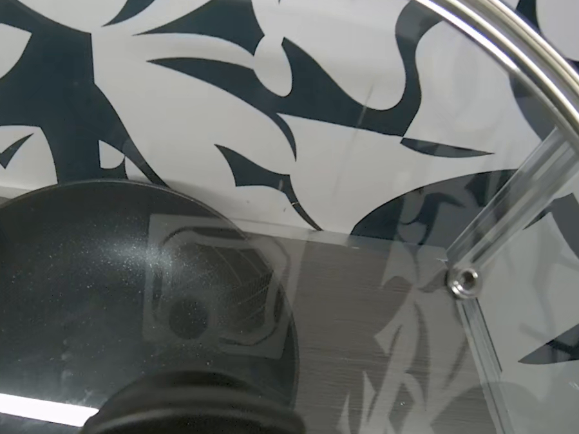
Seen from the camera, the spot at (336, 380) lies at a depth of 44.0 cm.
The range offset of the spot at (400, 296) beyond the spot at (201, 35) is 13.9 cm.
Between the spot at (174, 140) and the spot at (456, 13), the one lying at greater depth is the spot at (174, 140).
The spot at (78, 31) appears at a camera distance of 38.8 cm.
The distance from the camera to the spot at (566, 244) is 52.6 cm.
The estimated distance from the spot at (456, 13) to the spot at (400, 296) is 42.4 cm.
